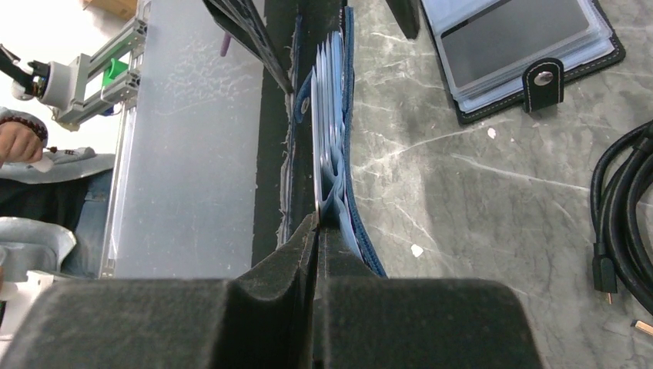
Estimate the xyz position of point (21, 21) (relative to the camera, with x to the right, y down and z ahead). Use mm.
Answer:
(-1823, -944, 1942)

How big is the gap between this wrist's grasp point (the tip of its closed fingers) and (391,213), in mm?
149

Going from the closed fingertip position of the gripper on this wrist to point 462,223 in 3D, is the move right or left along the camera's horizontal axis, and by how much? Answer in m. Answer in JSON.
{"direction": "right", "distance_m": 0.103}

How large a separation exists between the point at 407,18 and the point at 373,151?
13.3cm

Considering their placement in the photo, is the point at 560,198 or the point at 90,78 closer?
the point at 560,198

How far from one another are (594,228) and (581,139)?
0.189ft

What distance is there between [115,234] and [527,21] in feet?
2.294

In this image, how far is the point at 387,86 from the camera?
310mm

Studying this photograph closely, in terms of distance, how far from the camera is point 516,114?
0.239m

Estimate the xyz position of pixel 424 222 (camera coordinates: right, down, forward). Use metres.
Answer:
(0.074, 0.032, 0.268)

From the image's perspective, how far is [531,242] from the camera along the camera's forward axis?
0.726 feet

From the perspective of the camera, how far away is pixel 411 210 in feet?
0.909

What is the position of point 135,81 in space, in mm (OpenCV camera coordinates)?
(-396, -204, 668)

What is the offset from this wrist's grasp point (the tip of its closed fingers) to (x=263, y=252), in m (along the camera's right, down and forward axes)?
(-0.070, 0.058, 0.219)

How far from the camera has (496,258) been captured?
0.763 feet

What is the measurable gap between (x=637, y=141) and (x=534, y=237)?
7.9cm

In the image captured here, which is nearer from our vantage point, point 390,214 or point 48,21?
point 390,214

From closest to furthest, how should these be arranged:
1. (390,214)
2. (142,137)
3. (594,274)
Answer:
(594,274) < (390,214) < (142,137)

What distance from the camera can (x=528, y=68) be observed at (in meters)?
0.194

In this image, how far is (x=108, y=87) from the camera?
70.1 cm

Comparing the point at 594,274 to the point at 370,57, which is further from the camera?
the point at 370,57

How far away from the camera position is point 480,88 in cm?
24.6

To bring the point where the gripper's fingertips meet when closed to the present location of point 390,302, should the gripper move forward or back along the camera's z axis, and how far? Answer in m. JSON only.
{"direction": "back", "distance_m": 0.117}

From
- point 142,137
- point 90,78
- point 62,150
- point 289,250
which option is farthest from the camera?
point 62,150

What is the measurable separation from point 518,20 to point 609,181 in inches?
4.95

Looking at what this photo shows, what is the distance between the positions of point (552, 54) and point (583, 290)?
15.3 cm

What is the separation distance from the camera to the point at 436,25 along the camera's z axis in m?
0.277
